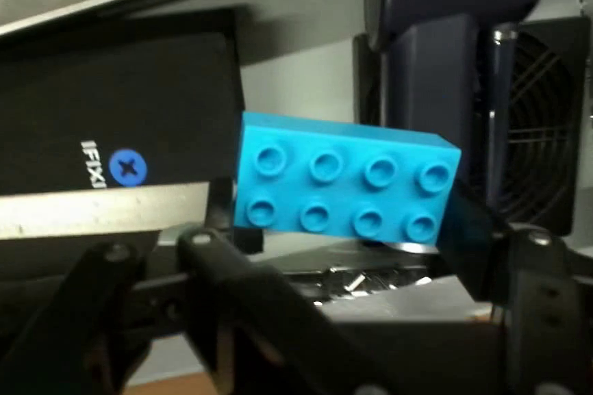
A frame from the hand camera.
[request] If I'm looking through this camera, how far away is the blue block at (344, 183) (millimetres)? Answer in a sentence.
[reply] The blue block at (344, 183) sits 150 millimetres from the camera.
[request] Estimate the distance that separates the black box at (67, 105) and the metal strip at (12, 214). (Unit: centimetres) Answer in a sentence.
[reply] The 3D distance between the black box at (67, 105) and the metal strip at (12, 214) comes to 7.8 centimetres.
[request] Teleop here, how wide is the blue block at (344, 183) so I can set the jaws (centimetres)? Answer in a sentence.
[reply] From the image, the width of the blue block at (344, 183) is estimated at 3.5 centimetres.
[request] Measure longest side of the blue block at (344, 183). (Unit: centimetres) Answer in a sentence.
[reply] In the real world, the longest dimension of the blue block at (344, 183) is about 6.5 centimetres.
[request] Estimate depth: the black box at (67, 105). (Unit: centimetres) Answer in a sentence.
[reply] The distance between the lens and the black box at (67, 105) is 30.3 centimetres.
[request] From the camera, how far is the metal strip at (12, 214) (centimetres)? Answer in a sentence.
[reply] The camera is separated from the metal strip at (12, 214) by 31.6 centimetres.
